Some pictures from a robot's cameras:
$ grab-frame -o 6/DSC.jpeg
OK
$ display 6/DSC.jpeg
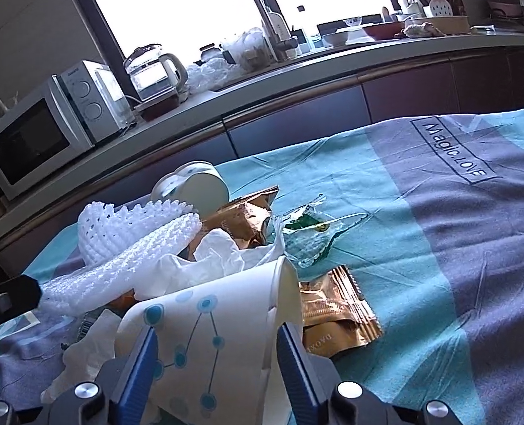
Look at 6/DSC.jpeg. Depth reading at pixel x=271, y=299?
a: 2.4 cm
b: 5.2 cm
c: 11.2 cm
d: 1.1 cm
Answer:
c: 11.2 cm
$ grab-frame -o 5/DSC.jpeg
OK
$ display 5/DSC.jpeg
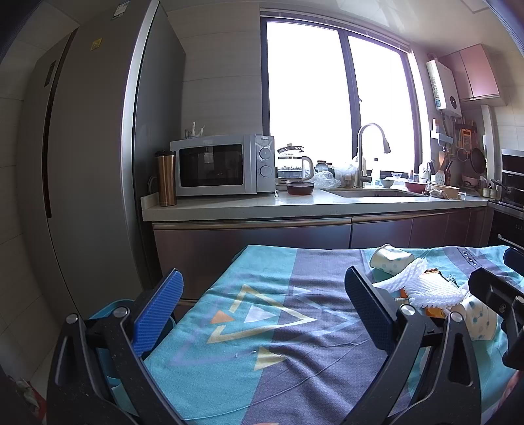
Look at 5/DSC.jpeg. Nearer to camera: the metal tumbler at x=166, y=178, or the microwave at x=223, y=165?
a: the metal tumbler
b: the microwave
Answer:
a: the metal tumbler
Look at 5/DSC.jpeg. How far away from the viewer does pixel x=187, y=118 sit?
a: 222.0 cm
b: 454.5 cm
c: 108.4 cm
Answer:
c: 108.4 cm
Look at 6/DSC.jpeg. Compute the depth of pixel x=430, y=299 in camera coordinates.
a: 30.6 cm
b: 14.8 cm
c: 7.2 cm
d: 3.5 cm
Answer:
b: 14.8 cm
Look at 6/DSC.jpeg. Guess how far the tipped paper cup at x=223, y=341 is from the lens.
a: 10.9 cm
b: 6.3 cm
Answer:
a: 10.9 cm
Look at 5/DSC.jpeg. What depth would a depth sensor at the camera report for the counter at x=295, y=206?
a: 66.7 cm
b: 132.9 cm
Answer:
a: 66.7 cm
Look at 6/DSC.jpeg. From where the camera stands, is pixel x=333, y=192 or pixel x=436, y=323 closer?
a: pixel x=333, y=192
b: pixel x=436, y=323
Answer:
b: pixel x=436, y=323
